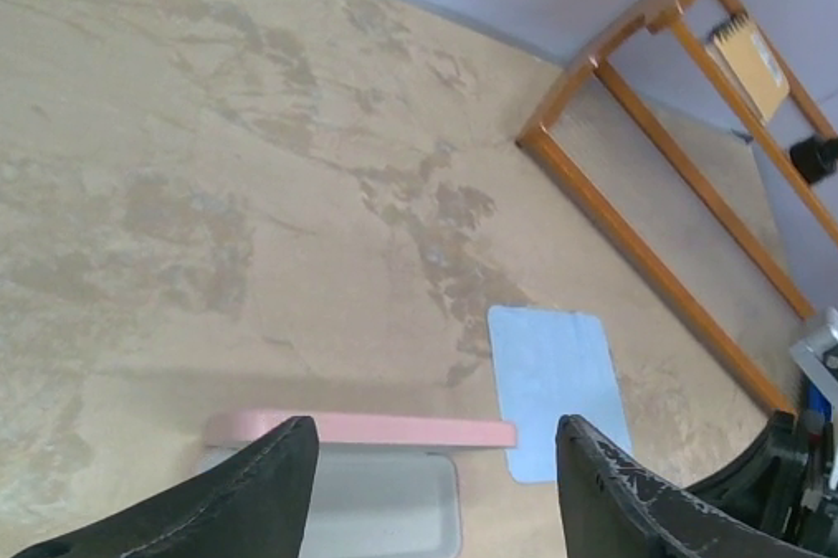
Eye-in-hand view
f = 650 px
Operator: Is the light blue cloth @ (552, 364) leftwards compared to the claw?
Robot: Nope
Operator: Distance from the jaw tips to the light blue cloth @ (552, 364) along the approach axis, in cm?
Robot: 24.2 centimetres
